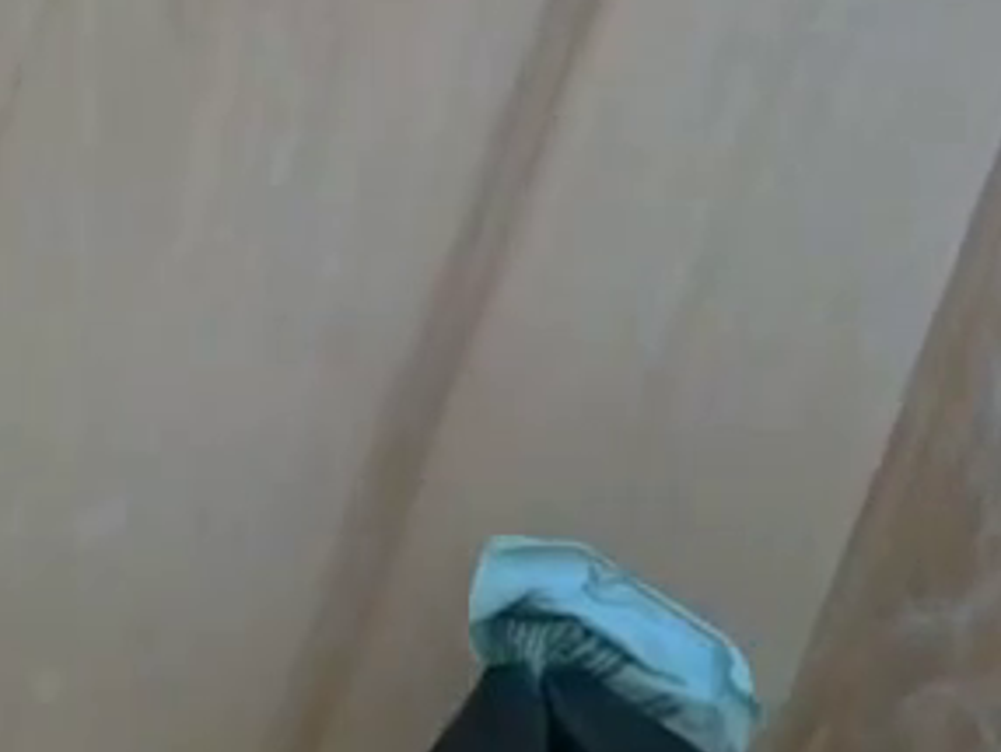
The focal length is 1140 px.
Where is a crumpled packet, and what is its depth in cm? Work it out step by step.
Location: (526, 606)
Endpoints: (470, 583), (754, 692)
Size in the image = sqrt((754 - 470)^2 + (692 - 583)^2) = 304 px
Actual size: about 2.9 cm
Depth = focal length * actual size / size in the image = 1140 * 2.9 / 304 = 10.9 cm
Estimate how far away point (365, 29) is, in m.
0.11
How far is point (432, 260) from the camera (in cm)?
11.1
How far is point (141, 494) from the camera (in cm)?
11.2
